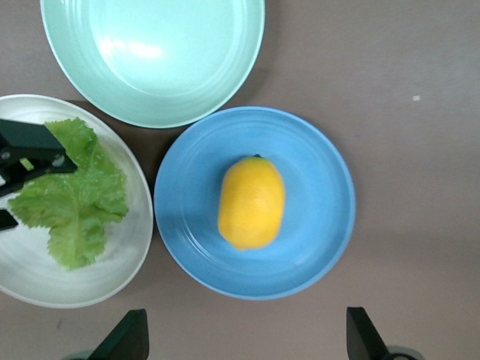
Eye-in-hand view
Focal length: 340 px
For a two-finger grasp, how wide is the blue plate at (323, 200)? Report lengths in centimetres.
My estimate is 19.5 cm.
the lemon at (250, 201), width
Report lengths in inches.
I'd put it at 2.2 in.
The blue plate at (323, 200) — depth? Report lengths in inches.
Approximately 13.3 in.
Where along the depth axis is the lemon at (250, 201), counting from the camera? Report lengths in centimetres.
I'd estimate 28.8 cm.
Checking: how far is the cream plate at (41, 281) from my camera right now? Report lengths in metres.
Close to 0.366 m.
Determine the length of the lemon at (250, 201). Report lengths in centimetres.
I'd put the lemon at (250, 201) at 8.4 cm.
